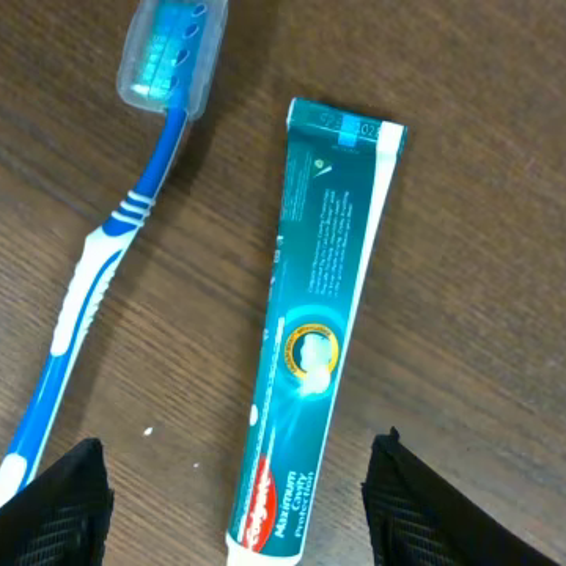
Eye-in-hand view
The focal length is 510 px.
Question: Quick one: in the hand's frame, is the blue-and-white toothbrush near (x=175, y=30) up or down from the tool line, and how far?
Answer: up by 0.073 m

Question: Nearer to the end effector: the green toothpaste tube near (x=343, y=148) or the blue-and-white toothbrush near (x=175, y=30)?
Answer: the green toothpaste tube

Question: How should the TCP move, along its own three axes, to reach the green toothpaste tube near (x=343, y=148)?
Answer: right by 0.029 m; up by 0.043 m; forward by 0.076 m

